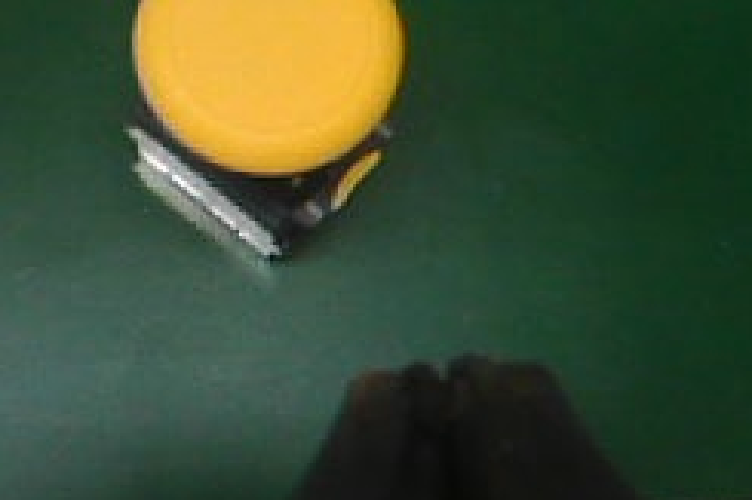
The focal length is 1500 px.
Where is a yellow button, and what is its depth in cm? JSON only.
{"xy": [265, 32], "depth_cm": 20.5}
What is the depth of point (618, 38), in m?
0.302
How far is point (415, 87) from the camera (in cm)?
29.3
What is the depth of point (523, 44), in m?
0.298
